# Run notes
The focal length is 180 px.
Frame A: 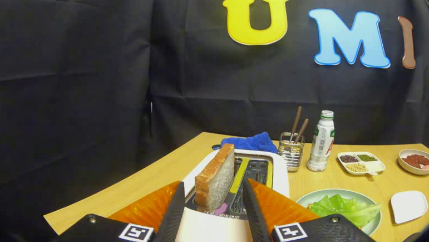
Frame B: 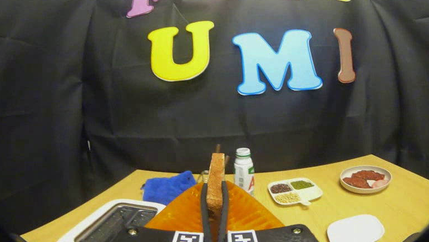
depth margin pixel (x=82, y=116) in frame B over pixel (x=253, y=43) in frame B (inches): 6.6
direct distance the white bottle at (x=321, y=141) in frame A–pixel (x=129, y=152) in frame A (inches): 36.1
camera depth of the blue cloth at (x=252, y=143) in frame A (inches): 21.8
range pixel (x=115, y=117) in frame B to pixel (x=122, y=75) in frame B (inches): 9.4
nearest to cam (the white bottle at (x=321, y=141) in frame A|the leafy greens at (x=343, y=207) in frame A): leafy greens
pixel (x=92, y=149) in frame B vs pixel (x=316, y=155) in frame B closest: pixel (x=316, y=155) in frame B
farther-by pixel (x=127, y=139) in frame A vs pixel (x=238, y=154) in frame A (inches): 25.2
